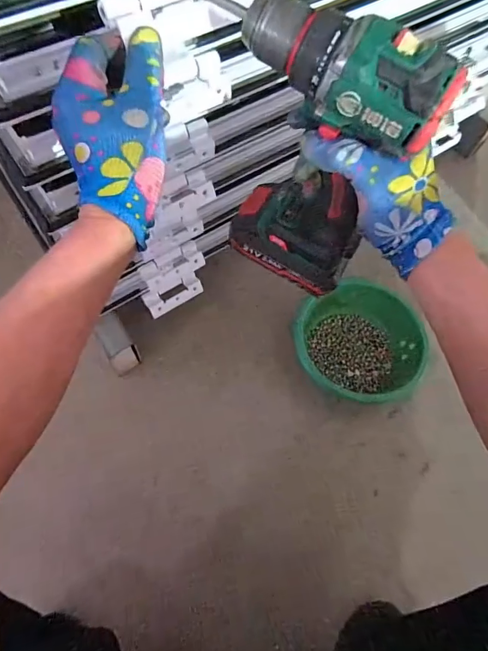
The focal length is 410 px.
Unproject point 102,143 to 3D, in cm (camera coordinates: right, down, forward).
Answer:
(-9.2, -11.9, 25.9)

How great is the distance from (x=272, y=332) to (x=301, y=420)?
16.1cm

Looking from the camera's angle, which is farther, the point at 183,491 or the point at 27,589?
the point at 183,491

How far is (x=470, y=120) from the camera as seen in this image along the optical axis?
94.9 centimetres

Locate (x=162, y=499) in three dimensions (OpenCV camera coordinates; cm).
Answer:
(-13.8, 29.1, 69.7)

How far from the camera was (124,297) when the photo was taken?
607 mm

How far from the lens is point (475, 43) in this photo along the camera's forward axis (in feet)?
2.540

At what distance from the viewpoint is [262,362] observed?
2.454 ft

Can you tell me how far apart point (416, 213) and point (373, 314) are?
0.509m

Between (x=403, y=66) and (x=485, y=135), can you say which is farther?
(x=485, y=135)

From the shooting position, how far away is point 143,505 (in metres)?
0.684

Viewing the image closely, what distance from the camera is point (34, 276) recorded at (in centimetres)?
26.2

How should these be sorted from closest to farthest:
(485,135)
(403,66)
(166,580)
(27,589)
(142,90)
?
(403,66)
(142,90)
(27,589)
(166,580)
(485,135)

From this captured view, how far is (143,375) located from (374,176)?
55.2 centimetres

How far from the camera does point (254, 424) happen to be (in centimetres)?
74.4

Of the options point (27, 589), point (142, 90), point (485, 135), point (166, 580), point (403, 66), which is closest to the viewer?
point (403, 66)

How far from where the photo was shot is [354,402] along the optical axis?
726mm

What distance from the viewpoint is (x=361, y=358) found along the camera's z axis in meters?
0.764

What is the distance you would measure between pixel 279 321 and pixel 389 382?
218 millimetres

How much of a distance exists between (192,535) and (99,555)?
0.149m

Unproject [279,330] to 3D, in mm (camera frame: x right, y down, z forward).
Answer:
(63, 9, 738)

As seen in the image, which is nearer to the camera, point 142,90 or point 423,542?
point 142,90

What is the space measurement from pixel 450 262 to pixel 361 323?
491 mm
